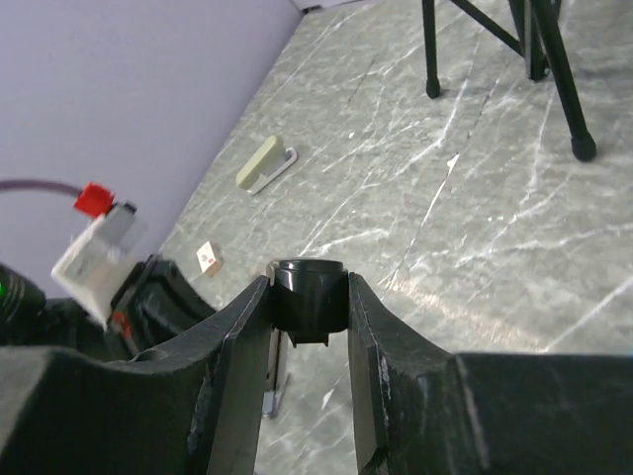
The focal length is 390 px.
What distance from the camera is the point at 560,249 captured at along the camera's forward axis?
34.7cm

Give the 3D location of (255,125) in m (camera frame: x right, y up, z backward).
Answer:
(-0.132, 0.213, -0.754)

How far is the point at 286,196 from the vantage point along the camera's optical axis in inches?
23.80

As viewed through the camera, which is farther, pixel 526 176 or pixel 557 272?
pixel 526 176

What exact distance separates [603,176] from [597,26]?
0.631 ft

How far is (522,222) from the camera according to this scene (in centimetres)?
37.7

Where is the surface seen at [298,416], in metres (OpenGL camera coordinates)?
(-0.028, -0.200, -0.429)

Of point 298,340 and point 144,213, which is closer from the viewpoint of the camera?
point 298,340

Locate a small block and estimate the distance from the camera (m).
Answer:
(208, 257), 0.631 m

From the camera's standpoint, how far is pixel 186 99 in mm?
763

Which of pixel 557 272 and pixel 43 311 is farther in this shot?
pixel 557 272

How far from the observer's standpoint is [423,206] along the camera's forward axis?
0.451 m

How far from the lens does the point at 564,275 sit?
336 millimetres

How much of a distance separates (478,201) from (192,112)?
599 mm

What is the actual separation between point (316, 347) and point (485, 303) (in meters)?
0.196

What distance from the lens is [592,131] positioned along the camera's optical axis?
0.374 m

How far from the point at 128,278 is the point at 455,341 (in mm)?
287

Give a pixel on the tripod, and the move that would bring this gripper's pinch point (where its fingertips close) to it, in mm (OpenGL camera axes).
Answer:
(431, 49), offset (130, 232, -296)

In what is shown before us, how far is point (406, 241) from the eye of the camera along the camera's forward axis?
44.4 centimetres
